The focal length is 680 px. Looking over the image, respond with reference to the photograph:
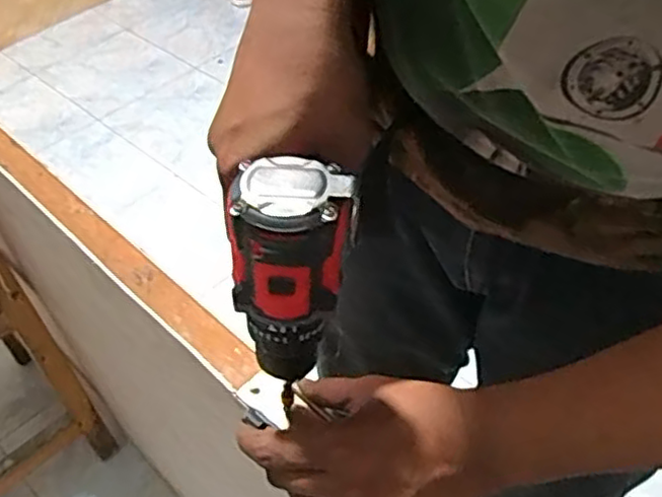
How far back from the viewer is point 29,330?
3.300ft

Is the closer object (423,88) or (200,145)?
(423,88)

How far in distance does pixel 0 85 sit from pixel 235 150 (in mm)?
2228

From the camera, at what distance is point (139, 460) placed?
1292 mm

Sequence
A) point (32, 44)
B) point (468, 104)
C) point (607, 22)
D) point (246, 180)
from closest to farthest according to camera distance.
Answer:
point (607, 22)
point (246, 180)
point (468, 104)
point (32, 44)

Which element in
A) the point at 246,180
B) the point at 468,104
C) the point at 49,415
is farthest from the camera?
the point at 49,415

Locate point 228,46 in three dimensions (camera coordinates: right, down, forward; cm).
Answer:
(-38.6, -74.3, 253.2)

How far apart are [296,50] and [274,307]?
0.420ft

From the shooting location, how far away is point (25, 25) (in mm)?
2479

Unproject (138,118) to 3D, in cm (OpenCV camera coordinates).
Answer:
(-62.4, -41.8, 215.6)

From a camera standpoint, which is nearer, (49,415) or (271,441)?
(271,441)

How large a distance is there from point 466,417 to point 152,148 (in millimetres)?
1798

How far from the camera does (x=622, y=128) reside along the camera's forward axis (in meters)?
0.315

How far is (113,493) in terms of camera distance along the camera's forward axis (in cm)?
124.4

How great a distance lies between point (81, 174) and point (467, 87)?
1.771m

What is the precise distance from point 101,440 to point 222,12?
192.5cm

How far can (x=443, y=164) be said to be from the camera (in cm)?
47.7

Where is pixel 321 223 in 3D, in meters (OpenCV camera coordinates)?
(-0.005, -0.011, 0.312)

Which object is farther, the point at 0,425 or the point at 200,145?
the point at 200,145

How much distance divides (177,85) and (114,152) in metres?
0.427

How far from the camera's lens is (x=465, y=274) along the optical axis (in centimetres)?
53.0

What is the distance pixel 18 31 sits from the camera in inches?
97.75

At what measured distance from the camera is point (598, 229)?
44.2 cm
